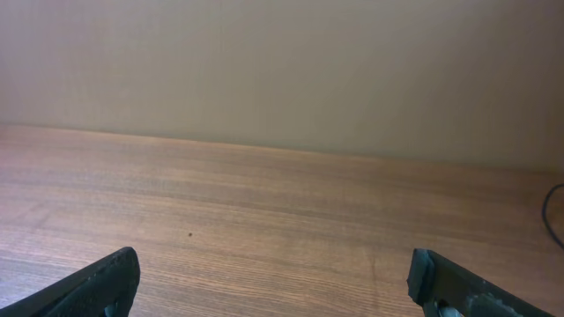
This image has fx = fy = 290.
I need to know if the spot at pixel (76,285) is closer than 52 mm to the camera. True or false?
false
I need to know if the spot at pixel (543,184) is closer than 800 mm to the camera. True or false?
true
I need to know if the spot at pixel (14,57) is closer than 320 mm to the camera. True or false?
false
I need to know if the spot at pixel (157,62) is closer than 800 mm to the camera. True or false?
true
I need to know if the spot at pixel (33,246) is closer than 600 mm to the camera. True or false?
true
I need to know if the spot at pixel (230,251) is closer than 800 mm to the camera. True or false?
true
